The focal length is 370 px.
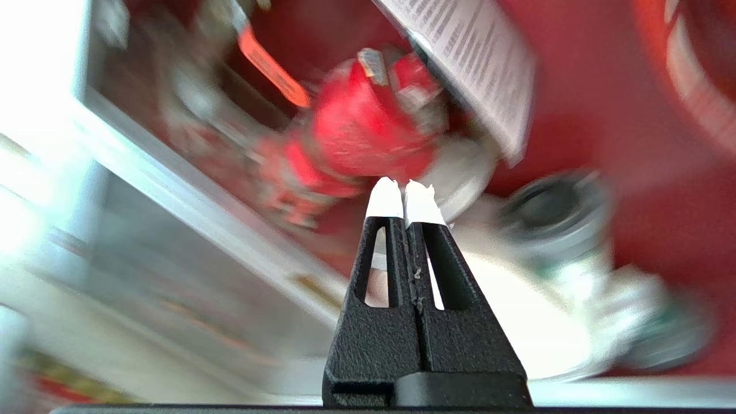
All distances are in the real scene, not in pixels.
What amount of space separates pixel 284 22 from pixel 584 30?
0.269 metres

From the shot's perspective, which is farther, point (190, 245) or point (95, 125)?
point (190, 245)

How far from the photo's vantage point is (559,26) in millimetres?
305

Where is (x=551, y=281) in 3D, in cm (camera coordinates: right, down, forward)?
(18.1, 7.4, 37.3)

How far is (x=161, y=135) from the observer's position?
1.226 ft

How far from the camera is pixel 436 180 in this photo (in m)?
0.328

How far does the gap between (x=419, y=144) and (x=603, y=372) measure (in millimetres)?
367

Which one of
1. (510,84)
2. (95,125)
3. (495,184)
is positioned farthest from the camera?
(495,184)

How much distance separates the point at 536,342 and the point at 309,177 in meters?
0.313

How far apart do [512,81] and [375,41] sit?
150 mm

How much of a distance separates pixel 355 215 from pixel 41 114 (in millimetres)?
327

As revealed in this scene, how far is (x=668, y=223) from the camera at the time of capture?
15.74 inches

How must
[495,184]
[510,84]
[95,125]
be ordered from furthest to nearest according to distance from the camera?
1. [495,184]
2. [95,125]
3. [510,84]

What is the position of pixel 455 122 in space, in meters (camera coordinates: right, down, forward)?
(0.077, -0.077, 0.339)

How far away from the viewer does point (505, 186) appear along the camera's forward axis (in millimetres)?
428

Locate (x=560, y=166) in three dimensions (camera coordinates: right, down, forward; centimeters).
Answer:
(20.1, -4.4, 39.4)

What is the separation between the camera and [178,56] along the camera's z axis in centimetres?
34.4

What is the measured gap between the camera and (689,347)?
1.430ft

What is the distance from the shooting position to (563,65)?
325 mm

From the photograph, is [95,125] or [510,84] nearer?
[510,84]

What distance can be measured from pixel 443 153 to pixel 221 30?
217 millimetres

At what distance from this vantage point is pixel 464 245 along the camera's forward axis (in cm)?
38.2
